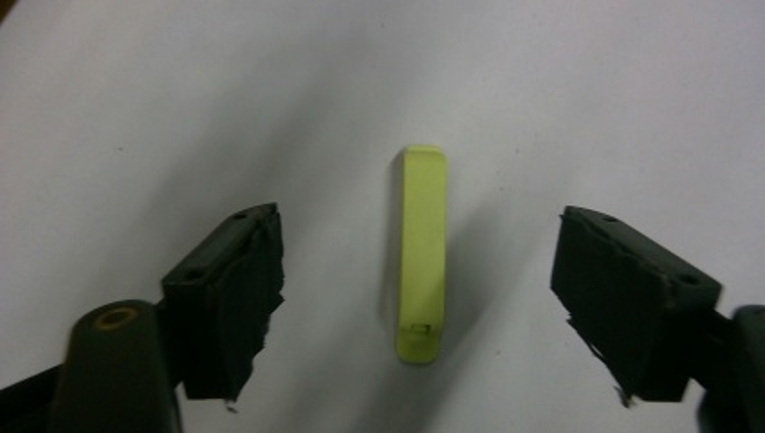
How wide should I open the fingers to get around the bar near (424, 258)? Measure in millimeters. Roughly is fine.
13 millimeters

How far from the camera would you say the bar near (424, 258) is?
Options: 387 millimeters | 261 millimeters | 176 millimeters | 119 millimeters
119 millimeters

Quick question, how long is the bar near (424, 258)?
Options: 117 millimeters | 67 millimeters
67 millimeters

